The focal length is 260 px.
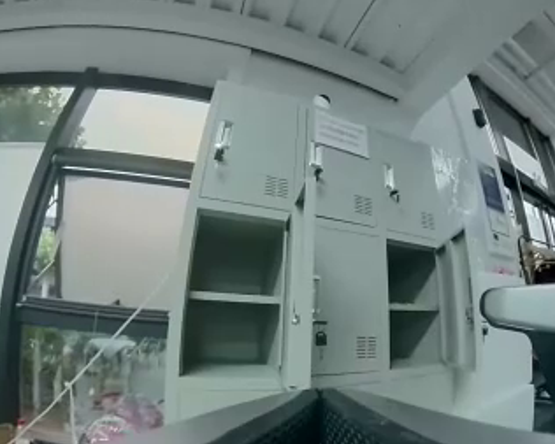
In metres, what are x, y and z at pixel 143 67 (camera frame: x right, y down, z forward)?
(-0.966, -1.109, 1.745)

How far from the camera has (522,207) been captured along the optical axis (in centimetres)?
266.0

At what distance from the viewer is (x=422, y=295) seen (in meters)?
0.979

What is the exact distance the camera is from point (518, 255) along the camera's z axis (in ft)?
6.102

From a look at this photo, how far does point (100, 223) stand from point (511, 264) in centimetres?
306.1

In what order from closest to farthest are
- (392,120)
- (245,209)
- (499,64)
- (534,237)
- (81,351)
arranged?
(245,209), (81,351), (392,120), (534,237), (499,64)

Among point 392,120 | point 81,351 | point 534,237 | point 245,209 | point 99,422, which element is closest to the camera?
point 245,209

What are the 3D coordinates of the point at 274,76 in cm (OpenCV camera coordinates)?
(-3.6, -96.2, 169.1)

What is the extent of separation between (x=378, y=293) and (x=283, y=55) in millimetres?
1714

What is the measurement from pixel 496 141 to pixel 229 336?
3.992 m

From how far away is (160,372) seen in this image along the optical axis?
1395 mm

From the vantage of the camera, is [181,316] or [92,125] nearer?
[181,316]

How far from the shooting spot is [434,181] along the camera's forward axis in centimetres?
105.2

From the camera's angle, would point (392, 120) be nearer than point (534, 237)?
Yes

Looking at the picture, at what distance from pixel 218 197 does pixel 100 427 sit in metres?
1.232

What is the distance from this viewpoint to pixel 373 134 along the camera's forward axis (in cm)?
103.6

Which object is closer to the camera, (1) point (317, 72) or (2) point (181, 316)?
(2) point (181, 316)

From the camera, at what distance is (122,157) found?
151.1cm

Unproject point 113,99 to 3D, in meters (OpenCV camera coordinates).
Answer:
(-1.173, -0.892, 1.746)

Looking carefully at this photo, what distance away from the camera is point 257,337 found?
1.095 meters

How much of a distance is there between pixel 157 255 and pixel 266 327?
833mm

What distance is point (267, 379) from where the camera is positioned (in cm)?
61.4

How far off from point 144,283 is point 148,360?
458 mm
